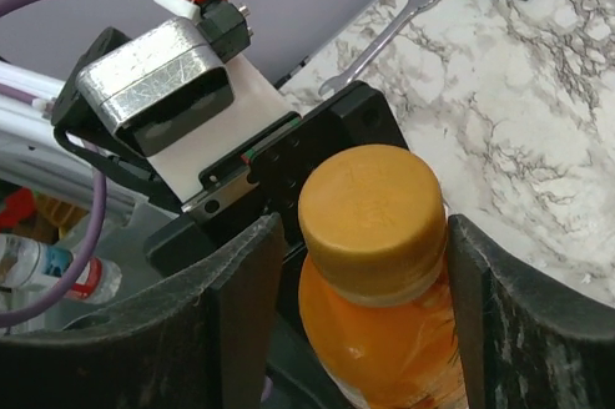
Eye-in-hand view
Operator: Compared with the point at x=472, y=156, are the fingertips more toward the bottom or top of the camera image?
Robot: bottom
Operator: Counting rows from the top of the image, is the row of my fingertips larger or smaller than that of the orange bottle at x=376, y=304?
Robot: smaller
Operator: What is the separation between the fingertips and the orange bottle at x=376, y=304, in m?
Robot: 0.026 meters
